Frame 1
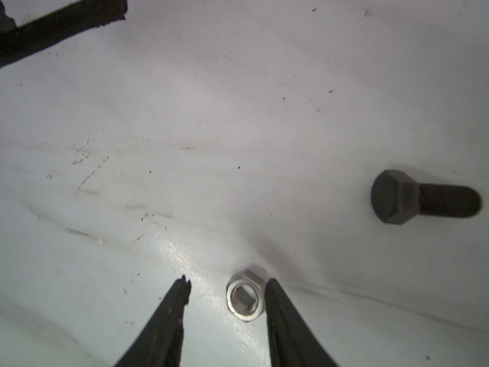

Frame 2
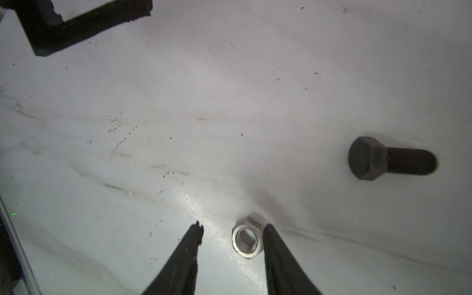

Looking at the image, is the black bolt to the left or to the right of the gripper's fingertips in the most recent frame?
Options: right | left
right

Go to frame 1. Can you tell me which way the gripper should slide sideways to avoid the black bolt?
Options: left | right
left

